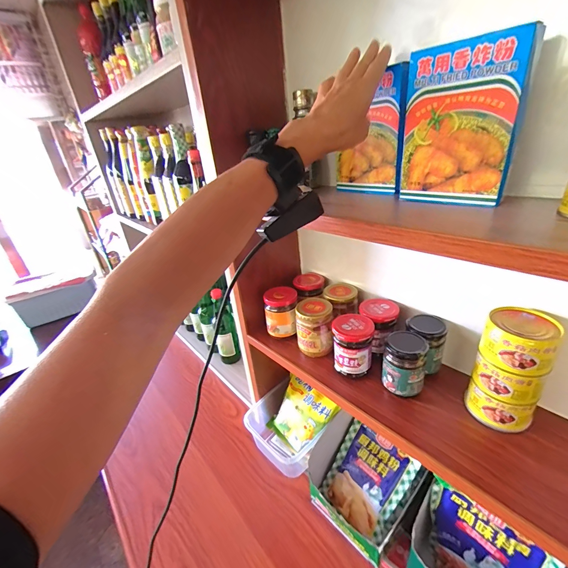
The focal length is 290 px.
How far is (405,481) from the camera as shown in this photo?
1.669 feet

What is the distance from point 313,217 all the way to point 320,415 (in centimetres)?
47.3

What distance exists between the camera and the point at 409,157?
35.0 centimetres

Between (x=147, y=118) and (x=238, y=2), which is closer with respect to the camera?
(x=238, y=2)

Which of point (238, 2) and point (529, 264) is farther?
point (238, 2)

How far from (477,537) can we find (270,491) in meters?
0.377

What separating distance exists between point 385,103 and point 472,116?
11.9 centimetres

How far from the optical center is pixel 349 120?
0.955 ft

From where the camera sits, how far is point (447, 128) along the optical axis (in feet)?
1.020

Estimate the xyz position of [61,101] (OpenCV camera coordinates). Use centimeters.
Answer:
(-138.4, -113.2, 182.0)

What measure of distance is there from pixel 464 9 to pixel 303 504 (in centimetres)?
82.3

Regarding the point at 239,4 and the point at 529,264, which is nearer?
the point at 529,264

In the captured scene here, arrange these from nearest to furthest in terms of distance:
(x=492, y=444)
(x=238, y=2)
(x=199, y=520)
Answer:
(x=492, y=444), (x=238, y=2), (x=199, y=520)

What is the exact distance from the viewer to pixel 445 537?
439 mm

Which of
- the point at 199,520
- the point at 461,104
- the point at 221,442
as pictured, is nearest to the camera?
the point at 461,104

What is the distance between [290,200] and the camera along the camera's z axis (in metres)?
0.294

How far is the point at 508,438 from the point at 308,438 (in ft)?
1.189

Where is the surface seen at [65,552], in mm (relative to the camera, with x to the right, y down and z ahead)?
(-842, 1032, 1126)

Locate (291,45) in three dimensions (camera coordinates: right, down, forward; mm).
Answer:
(13, -407, 499)

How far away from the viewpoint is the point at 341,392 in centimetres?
48.9

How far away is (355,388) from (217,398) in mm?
491

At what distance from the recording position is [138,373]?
193 millimetres

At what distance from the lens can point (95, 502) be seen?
125.1 centimetres
